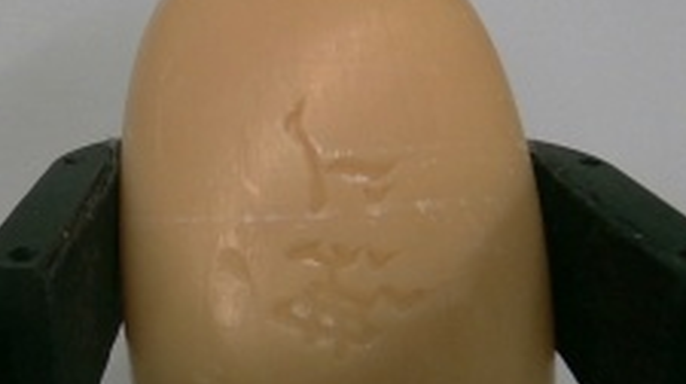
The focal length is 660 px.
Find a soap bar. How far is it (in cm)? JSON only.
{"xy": [336, 281], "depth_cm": 7.3}
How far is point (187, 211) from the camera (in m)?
0.08
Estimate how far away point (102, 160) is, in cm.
9.0
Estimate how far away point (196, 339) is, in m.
0.07
